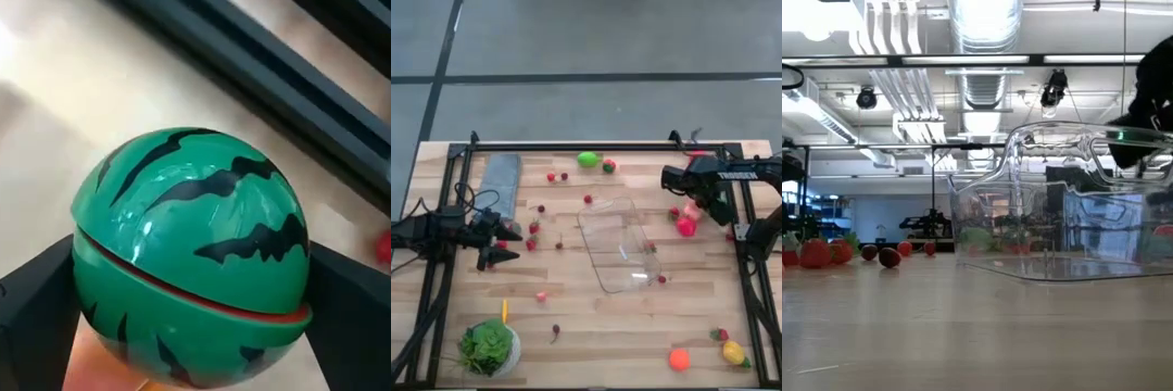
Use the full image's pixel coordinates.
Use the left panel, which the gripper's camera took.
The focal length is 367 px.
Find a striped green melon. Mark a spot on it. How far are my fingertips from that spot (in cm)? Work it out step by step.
Where the fingertips would meet: pixel (195, 250), depth ≈ 10.9 cm
Striped green melon: pixel (190, 258), depth ≈ 7.1 cm
Forward = object depth − fingertip depth = 7.1 − 10.9 = -3.8 cm
Right of the fingertips ≈ -0.5 cm
Down from the fingertips ≈ -0.5 cm
Total distance = √(forward² + right² + down²) = √((-3.8)² + (-0.5)² + (-0.5)²) = 3.9 cm
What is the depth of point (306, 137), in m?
0.149
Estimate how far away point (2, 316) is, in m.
0.060
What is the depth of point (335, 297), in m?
0.081
